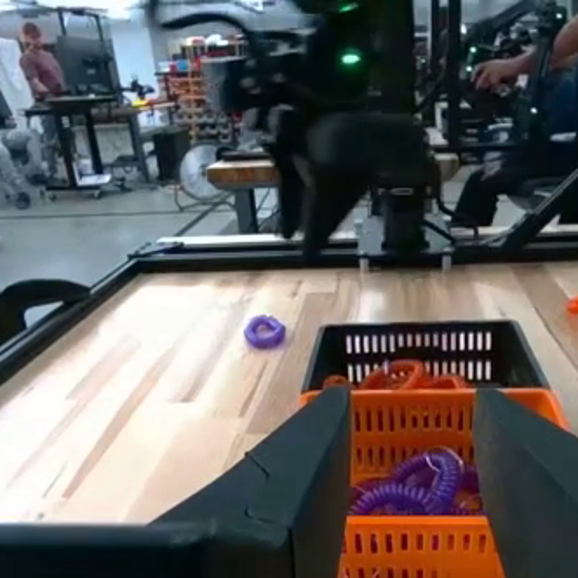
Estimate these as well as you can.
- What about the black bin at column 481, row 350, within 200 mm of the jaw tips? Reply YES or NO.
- NO.
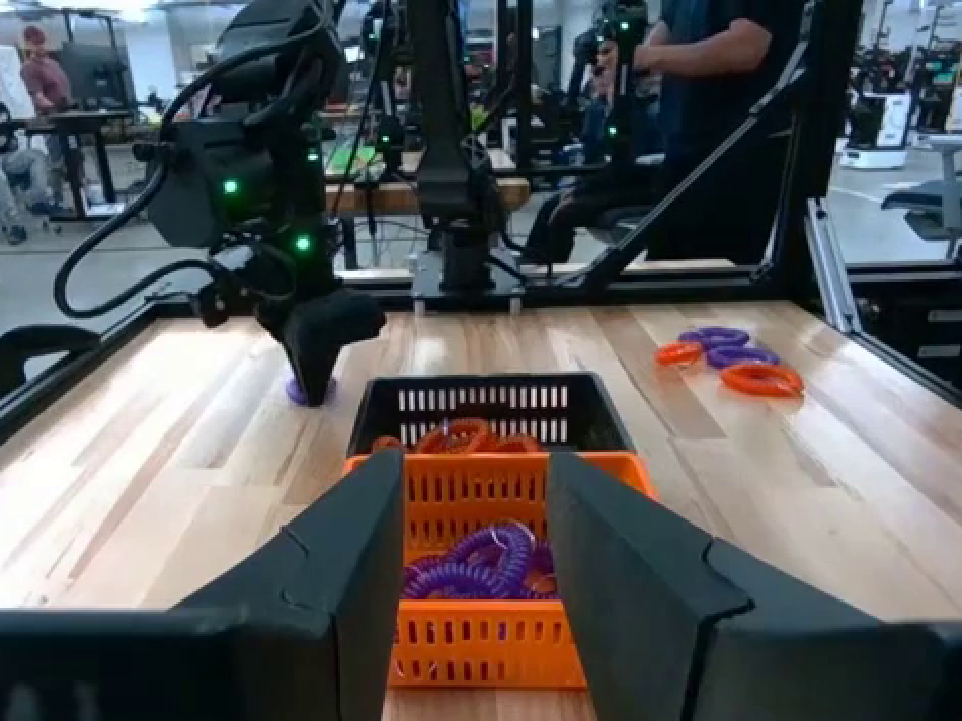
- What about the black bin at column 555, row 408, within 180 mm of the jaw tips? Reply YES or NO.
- NO.
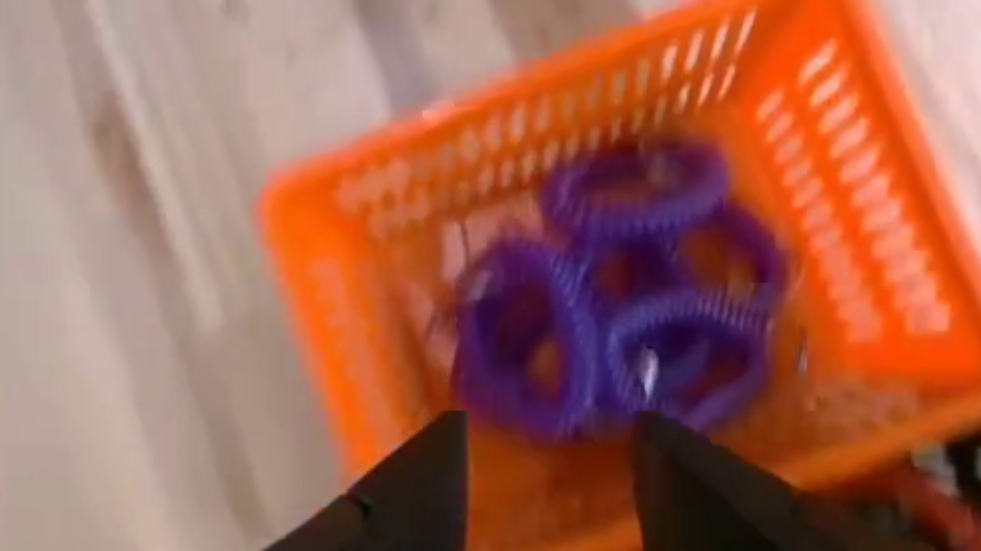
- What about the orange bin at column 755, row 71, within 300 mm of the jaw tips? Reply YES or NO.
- YES.
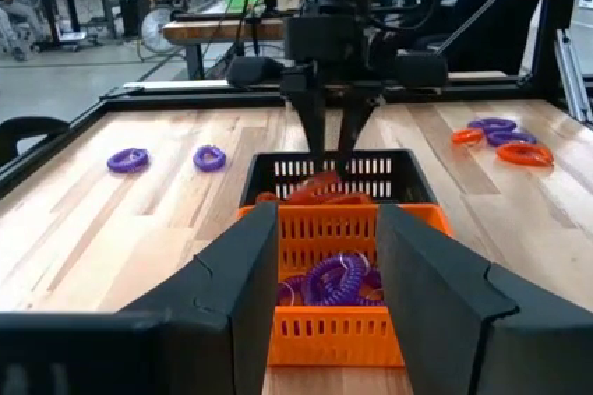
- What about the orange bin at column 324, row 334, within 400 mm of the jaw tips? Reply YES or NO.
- YES.
